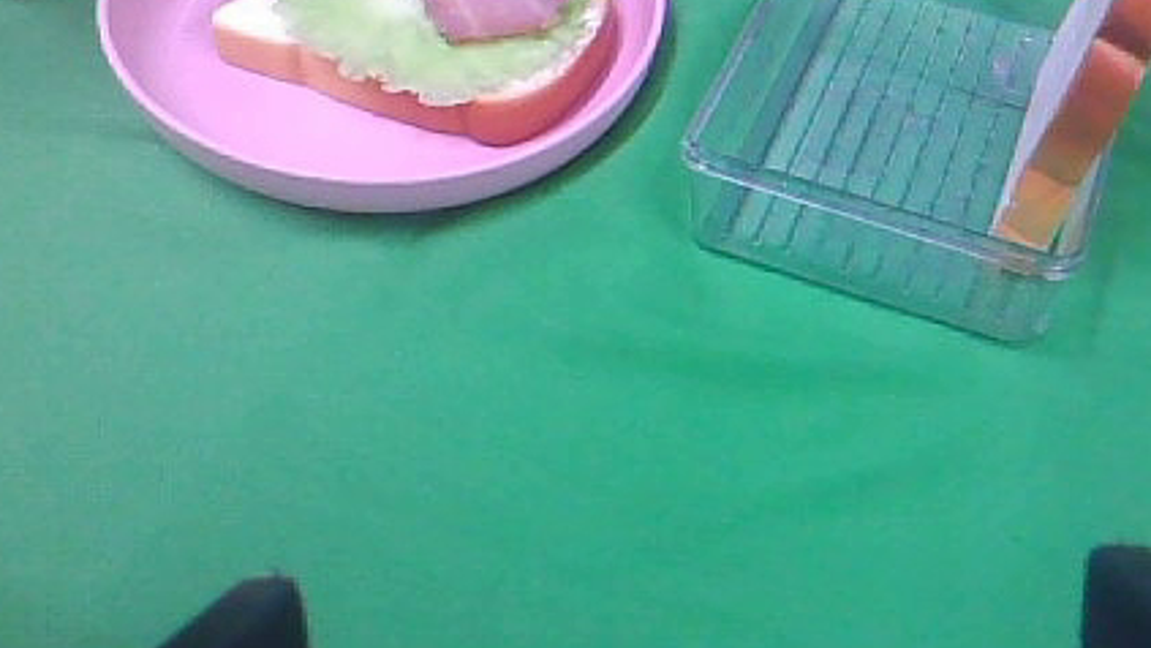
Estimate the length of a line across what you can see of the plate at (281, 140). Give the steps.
True span ≈ 20.2 cm
Edge pixels: (99, 20), (662, 20)
Span in pixels = 662 - 99 = 563 px
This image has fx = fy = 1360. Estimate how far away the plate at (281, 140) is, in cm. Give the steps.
Depth = focal length × true span / span in pixels = 1360 × 20.2 / 563 = 48.8 cm
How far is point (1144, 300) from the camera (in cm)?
46.7
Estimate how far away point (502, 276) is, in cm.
45.7
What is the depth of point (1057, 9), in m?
0.558
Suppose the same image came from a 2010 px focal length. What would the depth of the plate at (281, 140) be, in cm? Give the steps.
Depth = focal length × true span / span in pixels = 2010 × 20.2 / 563 = 72.1 cm
